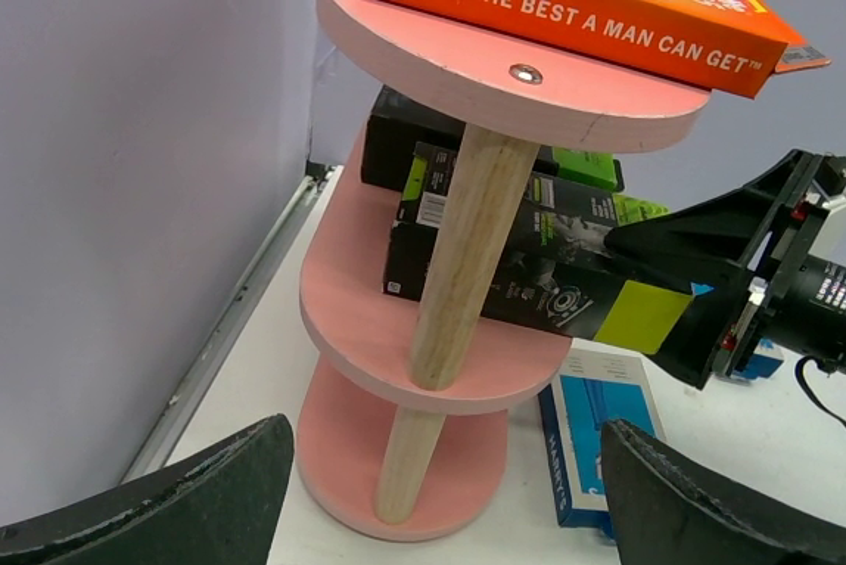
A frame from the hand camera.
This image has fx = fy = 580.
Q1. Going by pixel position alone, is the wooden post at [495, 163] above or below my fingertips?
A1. Above

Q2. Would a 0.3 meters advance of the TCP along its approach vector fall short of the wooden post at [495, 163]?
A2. No

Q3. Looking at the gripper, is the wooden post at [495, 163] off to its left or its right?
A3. Right

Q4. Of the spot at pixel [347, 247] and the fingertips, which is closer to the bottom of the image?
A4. The fingertips

